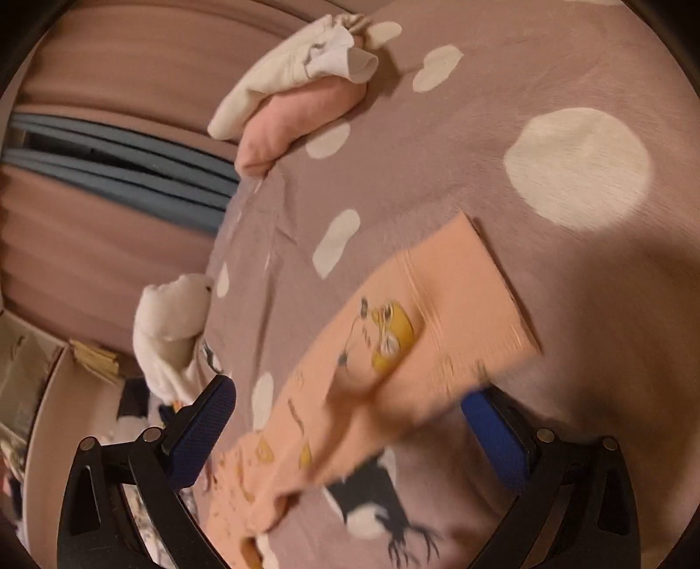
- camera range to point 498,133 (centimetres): 10.6
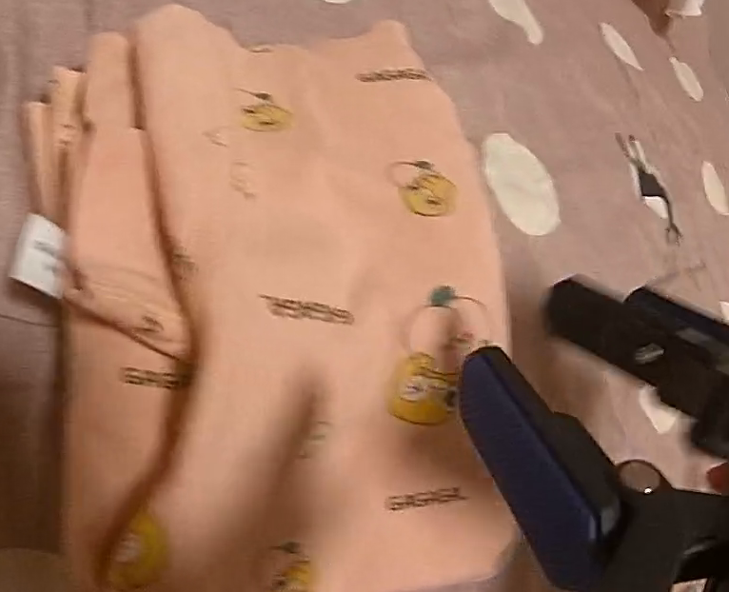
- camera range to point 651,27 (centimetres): 66.1
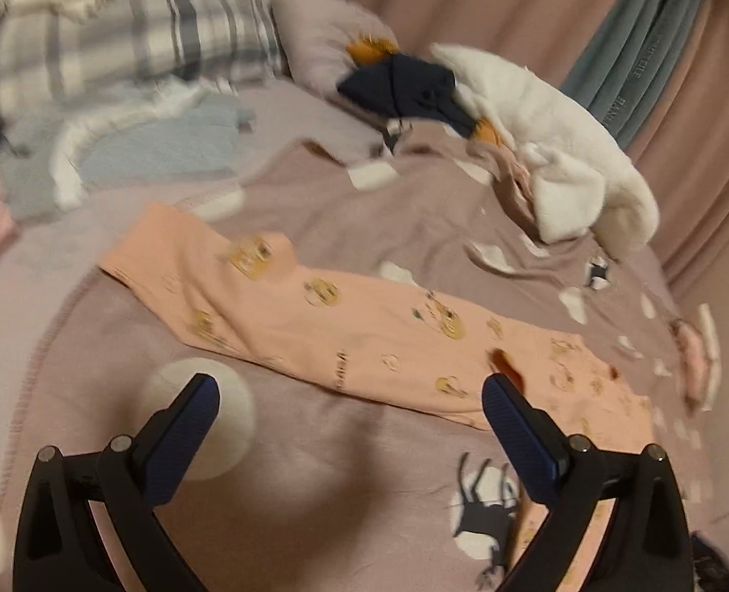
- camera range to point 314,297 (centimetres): 21.8
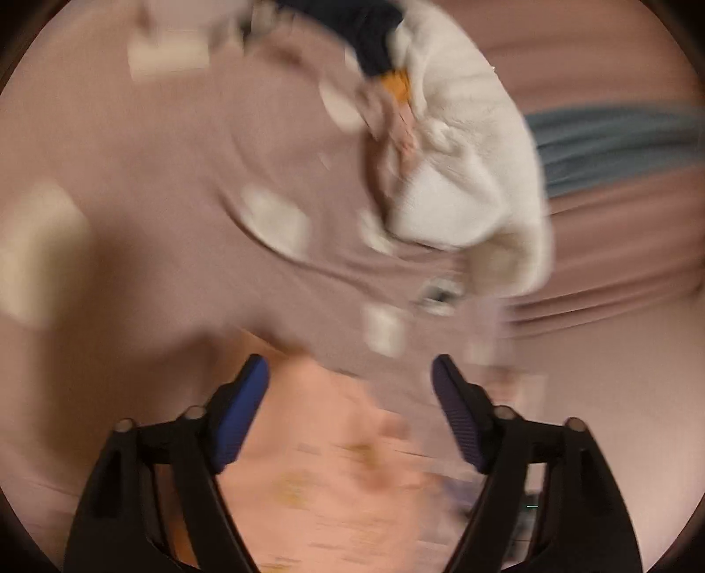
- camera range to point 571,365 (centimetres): 112.8
